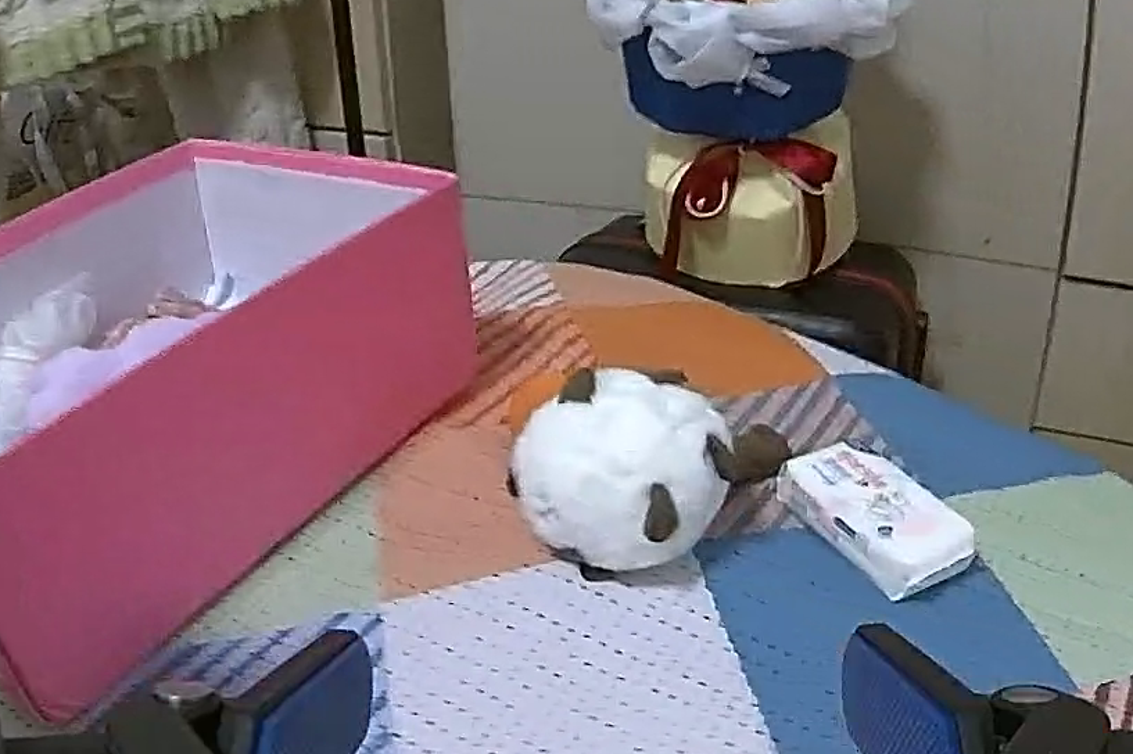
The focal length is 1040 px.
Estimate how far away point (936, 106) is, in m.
0.96
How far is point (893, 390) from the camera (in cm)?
53.3
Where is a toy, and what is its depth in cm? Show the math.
Location: (627, 465)
Edge pixels: (546, 545), (702, 395)
Size in the image = sqrt((702 - 546)^2 + (545 - 395)^2) = 216 px
Real size ≈ 8.0 cm
Distance from the camera = focal length * real size / size in the image = 1040 * 8.0 / 216 = 38.5 cm
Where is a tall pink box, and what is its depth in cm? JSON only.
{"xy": [149, 496], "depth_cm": 34.9}
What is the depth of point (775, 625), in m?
0.37
